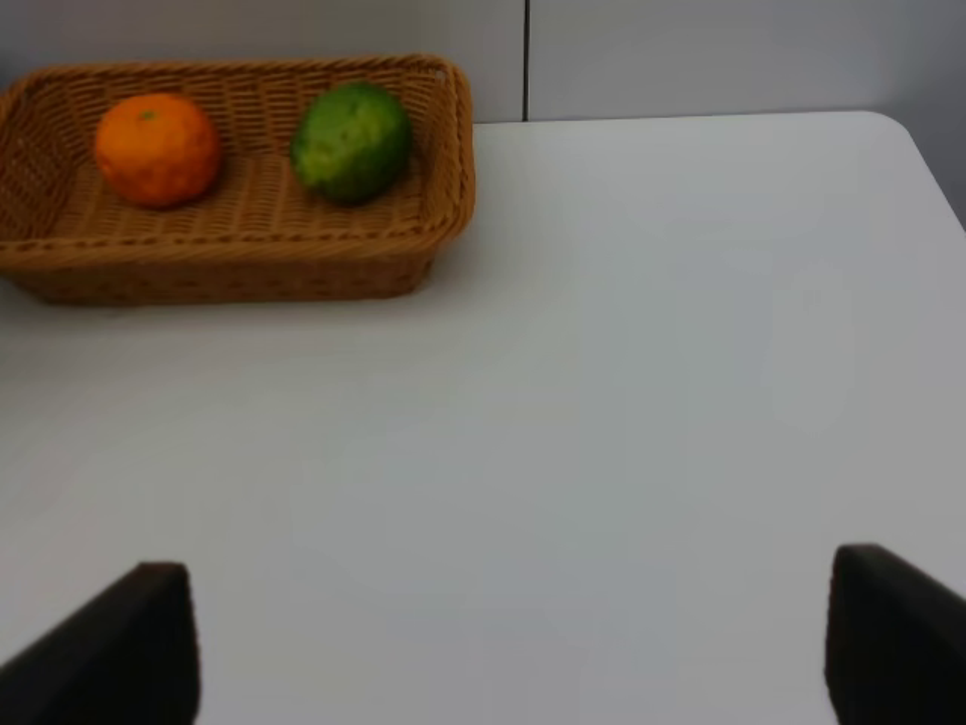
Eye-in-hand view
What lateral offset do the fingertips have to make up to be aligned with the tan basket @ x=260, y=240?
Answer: My estimate is 12.1 centimeters to the left.
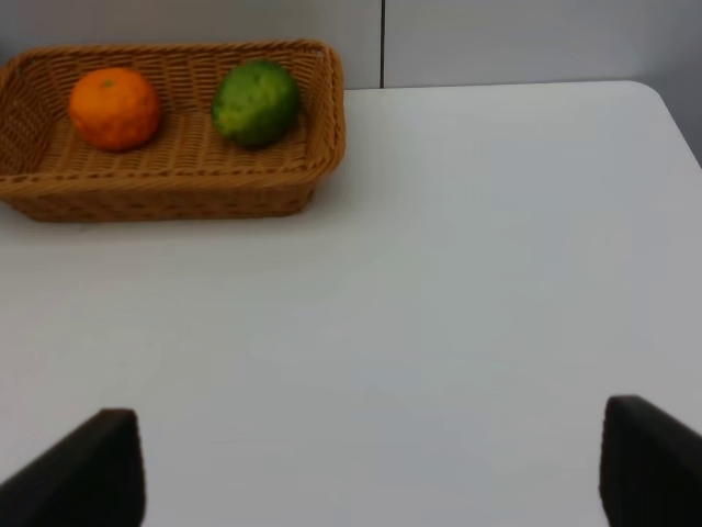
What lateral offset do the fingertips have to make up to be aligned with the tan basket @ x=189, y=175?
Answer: My estimate is 12.2 centimeters to the left.
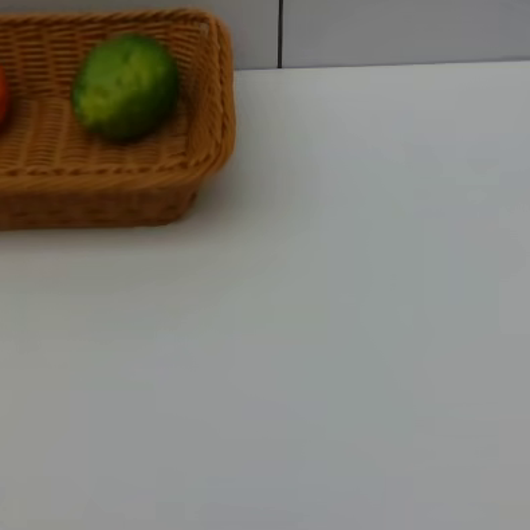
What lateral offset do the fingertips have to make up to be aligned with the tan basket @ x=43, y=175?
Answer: My estimate is 12.1 centimeters to the left.
